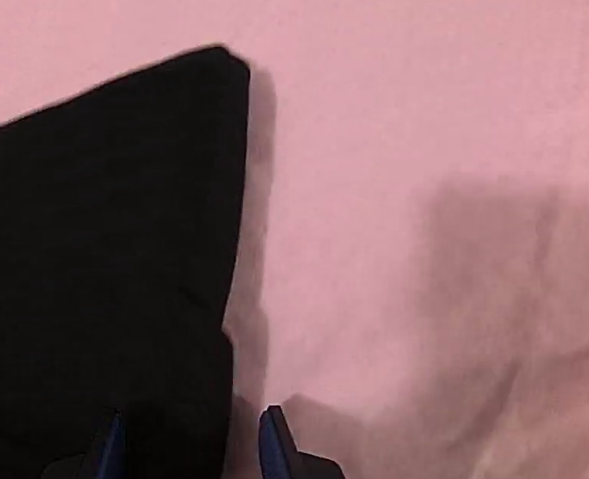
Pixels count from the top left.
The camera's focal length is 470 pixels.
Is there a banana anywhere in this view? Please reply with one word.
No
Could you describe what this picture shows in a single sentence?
A piece of black fabric lies on a pink cloth-like surface with soft shadows, and the tips of a gripper show at the bottom edge.
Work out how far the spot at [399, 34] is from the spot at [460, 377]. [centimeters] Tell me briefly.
Straight line: 14.2 cm.
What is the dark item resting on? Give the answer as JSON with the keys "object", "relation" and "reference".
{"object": "black fabric", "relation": "on", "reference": "pink surface"}
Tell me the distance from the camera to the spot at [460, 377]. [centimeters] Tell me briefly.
12.3 cm, roughly.
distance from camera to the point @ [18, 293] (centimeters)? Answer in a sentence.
I'd estimate 15.9 cm.
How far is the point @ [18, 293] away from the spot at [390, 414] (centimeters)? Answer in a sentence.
My estimate is 14.0 cm.
